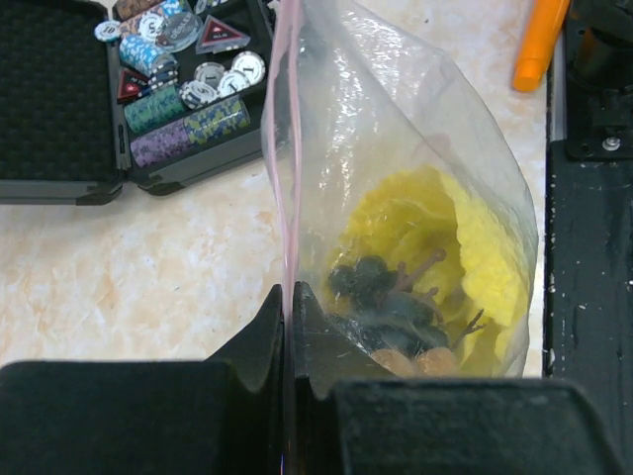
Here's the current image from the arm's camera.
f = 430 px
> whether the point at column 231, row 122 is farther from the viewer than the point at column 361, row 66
yes
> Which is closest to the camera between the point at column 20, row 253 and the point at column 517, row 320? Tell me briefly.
The point at column 517, row 320, by the look of it.
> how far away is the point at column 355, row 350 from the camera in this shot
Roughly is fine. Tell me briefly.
Maybe 9 cm.
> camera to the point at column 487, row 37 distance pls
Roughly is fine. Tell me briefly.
It's about 50 cm away.
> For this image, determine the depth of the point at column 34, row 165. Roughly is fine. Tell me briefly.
45 cm.
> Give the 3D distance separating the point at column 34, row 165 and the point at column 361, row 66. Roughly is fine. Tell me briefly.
Close to 42 cm.
